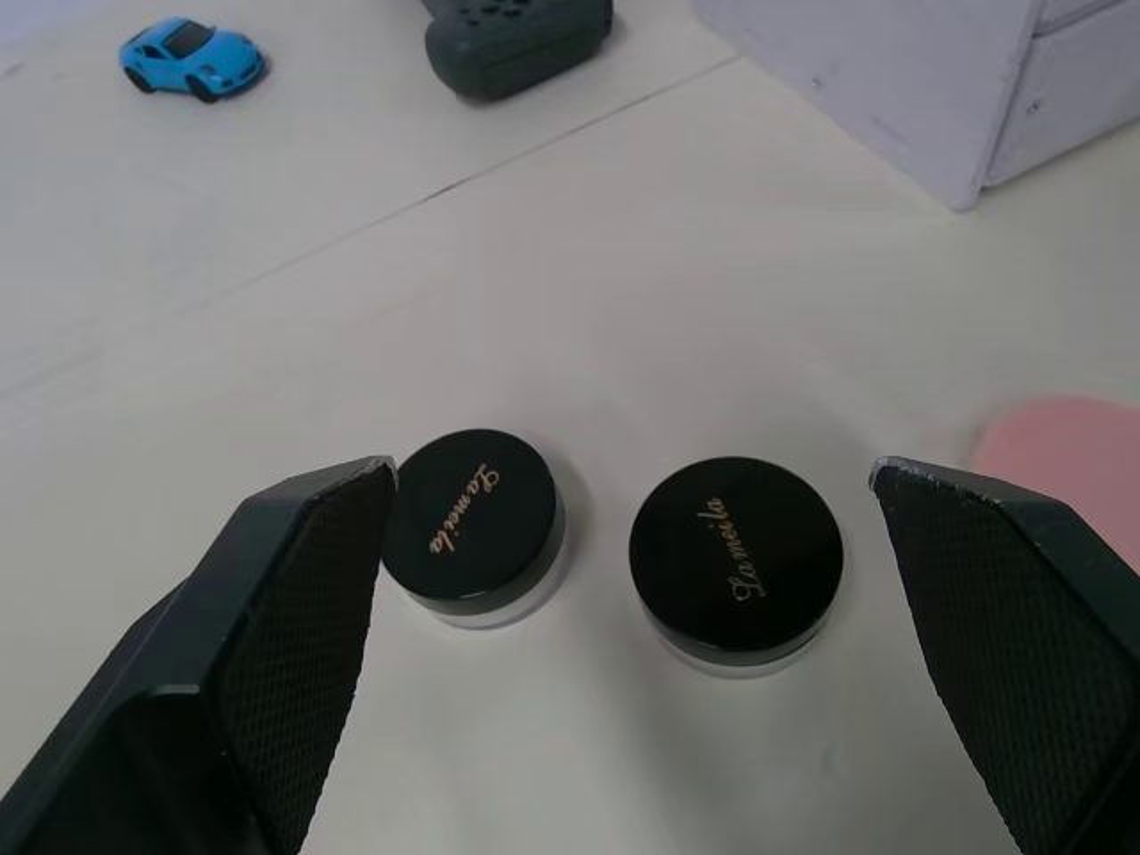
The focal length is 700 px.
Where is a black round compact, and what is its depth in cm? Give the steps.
Location: (734, 542)
Endpoints: (659, 486), (811, 638)
Size in the image = √((811 − 659)² + (638 − 486)²) = 215 px
Real size ≈ 5.1 cm
Depth = focal length × real size / size in the image = 700 × 5.1 / 215 = 16.6 cm
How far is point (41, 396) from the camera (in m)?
0.287
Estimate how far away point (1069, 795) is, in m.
0.062
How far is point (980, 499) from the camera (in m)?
0.077
